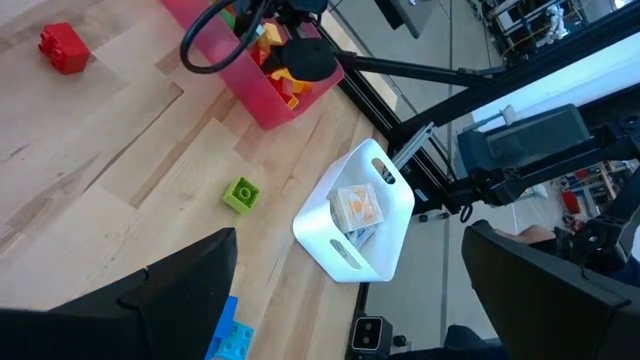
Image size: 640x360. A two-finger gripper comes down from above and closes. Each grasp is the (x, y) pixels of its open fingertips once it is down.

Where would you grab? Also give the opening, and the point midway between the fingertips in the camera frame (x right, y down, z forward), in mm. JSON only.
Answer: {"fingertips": [[25, 59], [93, 52]], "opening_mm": 56, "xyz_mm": [-247, -120, 303]}

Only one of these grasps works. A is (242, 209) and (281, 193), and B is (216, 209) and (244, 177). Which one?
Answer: B

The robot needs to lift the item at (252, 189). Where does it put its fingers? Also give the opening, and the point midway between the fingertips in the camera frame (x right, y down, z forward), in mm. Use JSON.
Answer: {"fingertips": [[219, 183], [255, 211]], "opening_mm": 56, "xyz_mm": [-103, 18, 391]}

